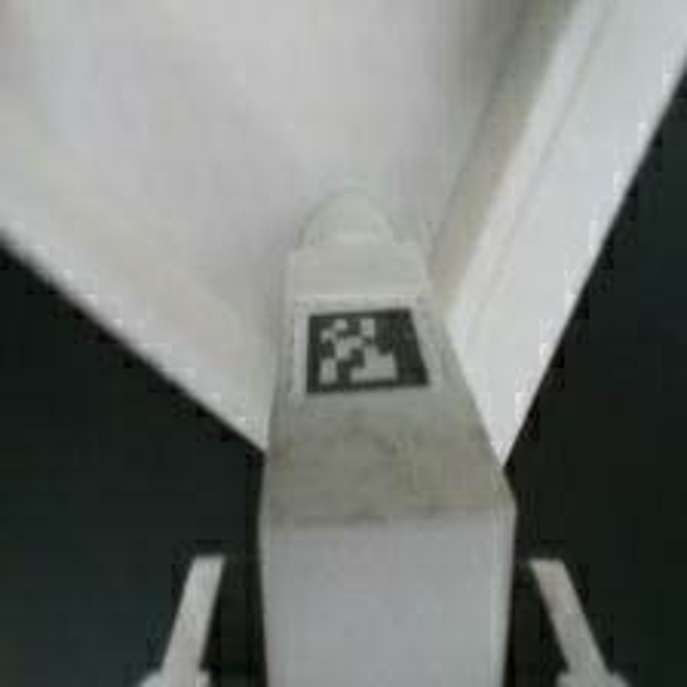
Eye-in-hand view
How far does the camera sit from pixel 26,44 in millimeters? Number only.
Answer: 128
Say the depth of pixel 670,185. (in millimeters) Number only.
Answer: 150
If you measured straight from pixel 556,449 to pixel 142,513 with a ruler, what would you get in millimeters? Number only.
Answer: 140
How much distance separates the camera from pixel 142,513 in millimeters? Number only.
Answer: 161
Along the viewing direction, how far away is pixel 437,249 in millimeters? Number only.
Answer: 146
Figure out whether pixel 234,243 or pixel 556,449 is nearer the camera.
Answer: pixel 234,243
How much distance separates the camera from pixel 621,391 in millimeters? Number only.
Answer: 164
